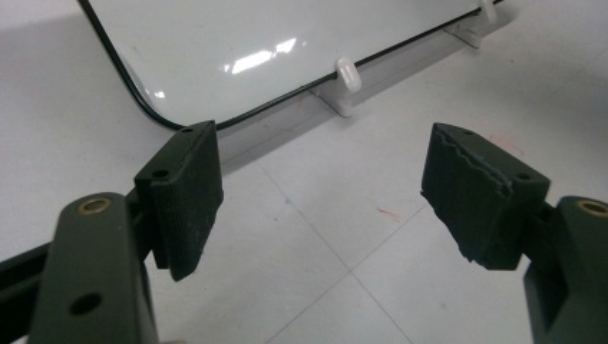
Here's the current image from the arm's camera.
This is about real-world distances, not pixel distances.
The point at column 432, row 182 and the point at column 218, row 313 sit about eleven centimetres from each other.
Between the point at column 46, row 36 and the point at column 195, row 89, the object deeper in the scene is the point at column 46, row 36.
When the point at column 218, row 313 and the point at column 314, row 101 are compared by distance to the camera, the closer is the point at column 218, row 313.
